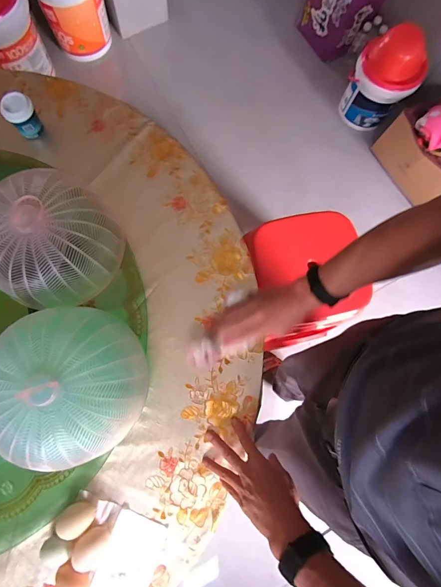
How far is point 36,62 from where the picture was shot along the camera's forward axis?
1.30 meters

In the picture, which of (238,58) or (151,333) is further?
(238,58)

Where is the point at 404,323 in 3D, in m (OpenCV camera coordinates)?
(0.231, 0.037, 0.430)

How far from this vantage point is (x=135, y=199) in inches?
24.97

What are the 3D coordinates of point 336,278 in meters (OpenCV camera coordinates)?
(0.164, -0.023, 0.479)

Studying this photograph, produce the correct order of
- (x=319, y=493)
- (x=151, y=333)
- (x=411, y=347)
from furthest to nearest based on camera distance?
(x=151, y=333) > (x=319, y=493) > (x=411, y=347)

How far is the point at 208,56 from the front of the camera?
63.17 inches

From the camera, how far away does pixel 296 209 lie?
65.45 inches

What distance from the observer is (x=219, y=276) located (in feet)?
2.07

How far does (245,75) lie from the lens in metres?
1.63

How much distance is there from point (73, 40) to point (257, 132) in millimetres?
937

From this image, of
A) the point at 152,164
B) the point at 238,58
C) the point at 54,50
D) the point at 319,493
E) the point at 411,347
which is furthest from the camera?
the point at 238,58

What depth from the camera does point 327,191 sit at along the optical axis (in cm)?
163.5

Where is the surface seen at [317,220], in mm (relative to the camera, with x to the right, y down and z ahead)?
(253, -195, 879)

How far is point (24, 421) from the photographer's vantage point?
16.17 inches

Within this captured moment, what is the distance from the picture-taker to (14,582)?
50.5 cm

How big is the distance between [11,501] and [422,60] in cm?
187.1

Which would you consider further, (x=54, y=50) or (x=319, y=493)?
(x=54, y=50)

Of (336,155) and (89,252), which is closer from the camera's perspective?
(89,252)

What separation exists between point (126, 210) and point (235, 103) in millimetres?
1338

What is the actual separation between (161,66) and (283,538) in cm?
187.1

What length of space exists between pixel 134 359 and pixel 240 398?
0.21 metres

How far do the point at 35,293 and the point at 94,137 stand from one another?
1.236ft
